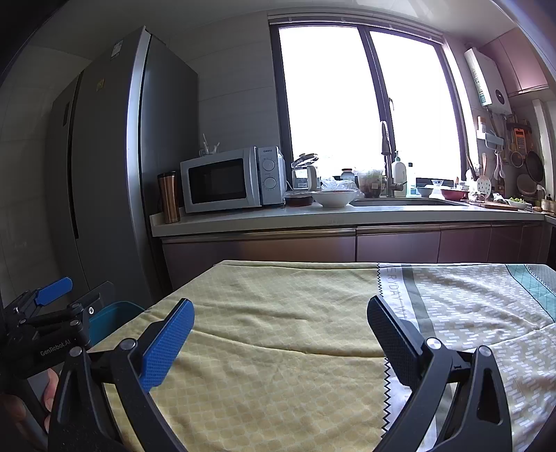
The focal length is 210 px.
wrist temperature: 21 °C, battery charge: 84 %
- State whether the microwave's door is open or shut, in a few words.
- The door is shut.
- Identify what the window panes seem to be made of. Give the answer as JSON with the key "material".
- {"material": "glass"}
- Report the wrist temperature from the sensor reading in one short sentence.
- The wrist temperature is 21 °C.
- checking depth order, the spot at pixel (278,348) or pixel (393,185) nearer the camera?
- the spot at pixel (278,348)
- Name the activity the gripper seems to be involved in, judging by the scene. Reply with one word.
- Unclear
